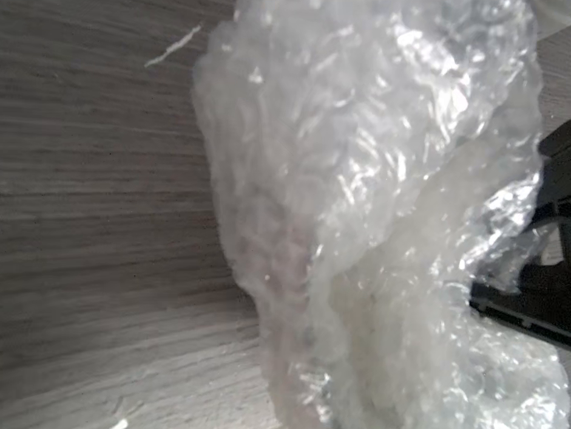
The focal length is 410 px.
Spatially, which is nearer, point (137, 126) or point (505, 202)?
point (505, 202)

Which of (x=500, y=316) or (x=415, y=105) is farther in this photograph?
(x=500, y=316)

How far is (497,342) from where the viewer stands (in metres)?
0.123

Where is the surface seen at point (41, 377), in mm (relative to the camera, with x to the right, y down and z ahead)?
(-69, 44, 119)

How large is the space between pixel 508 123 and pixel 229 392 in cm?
12.0

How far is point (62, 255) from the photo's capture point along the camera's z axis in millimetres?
122

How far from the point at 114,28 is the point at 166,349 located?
0.093m

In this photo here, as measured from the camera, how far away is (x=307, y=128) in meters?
0.078

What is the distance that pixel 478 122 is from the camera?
0.088 metres

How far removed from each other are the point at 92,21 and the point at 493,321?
15.0 cm

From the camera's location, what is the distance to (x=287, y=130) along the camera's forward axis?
0.259 ft

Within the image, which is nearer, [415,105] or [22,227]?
[415,105]

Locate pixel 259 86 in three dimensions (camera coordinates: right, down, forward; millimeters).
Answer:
(-4, -23, 81)

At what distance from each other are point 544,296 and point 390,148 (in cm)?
8.8

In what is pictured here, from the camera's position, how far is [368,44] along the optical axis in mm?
78

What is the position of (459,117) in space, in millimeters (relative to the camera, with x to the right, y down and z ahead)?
(37, -19, 85)

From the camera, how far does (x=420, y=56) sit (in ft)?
0.263

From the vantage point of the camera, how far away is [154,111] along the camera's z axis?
136mm

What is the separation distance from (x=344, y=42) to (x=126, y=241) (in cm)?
8.8

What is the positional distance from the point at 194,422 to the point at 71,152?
0.090m

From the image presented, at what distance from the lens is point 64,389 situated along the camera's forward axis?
0.397 ft
